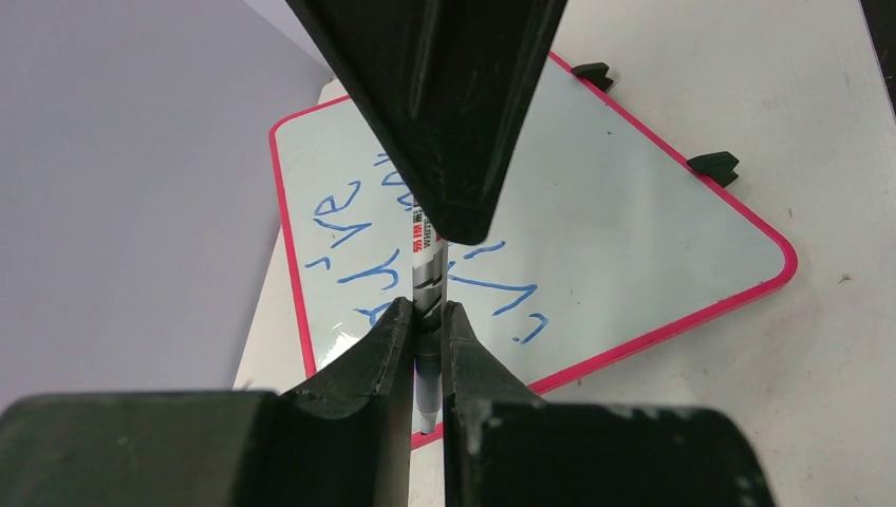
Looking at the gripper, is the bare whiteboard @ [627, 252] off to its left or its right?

Right, that's it.

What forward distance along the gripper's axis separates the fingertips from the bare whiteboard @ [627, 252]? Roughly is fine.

Something like 9 cm.

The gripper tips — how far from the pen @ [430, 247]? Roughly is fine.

It measures 3 cm.

